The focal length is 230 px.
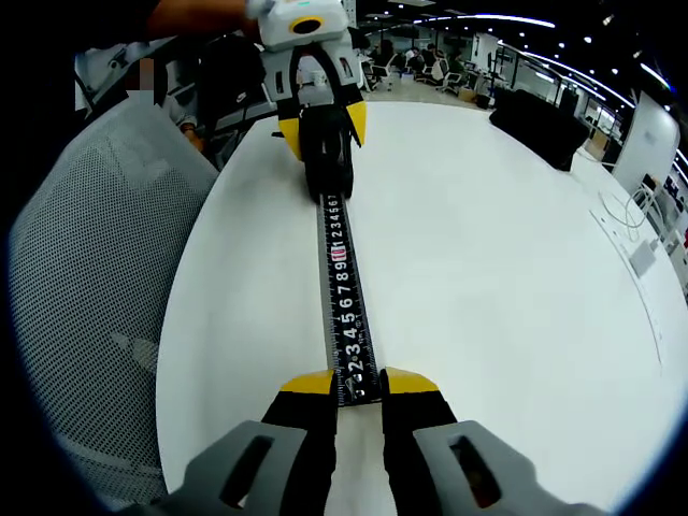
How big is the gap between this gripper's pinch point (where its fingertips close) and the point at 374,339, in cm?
2.2

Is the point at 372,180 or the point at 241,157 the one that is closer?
the point at 372,180

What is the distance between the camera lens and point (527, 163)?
287mm

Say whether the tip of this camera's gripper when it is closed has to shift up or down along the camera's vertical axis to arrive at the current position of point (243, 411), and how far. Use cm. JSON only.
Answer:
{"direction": "down", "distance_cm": 3.1}

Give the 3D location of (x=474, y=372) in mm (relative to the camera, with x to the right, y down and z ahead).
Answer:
(78, 69, 120)

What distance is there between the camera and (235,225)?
0.21m

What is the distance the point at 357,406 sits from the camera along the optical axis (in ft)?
0.36

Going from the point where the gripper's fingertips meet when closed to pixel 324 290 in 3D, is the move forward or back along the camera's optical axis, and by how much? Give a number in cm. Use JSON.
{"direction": "forward", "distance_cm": 2.9}

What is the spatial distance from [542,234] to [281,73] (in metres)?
0.32

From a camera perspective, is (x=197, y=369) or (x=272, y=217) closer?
(x=197, y=369)

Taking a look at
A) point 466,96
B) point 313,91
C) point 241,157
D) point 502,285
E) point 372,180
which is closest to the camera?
point 502,285

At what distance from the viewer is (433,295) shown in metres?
0.15

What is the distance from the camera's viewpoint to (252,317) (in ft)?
0.49

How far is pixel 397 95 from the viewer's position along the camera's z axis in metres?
3.07

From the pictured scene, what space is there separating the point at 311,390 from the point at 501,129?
0.60 metres

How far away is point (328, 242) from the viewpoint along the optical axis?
0.17m

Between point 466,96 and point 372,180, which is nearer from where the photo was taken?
point 372,180

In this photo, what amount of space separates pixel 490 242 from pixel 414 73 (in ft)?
18.11

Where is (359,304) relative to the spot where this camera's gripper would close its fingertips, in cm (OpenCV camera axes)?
(0.0, -3.7, 1.4)

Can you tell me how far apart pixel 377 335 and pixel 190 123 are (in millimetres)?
1221

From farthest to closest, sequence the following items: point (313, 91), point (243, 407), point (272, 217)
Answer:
point (313, 91) → point (272, 217) → point (243, 407)

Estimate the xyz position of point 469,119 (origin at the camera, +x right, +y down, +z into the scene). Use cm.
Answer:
(27.3, -33.9, 40.5)

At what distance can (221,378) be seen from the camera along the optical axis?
0.400 feet

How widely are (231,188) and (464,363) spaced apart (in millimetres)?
307

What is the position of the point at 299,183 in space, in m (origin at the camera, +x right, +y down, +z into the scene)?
(-0.061, -0.092, 0.244)

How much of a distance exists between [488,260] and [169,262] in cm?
32.7

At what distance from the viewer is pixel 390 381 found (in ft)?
0.31
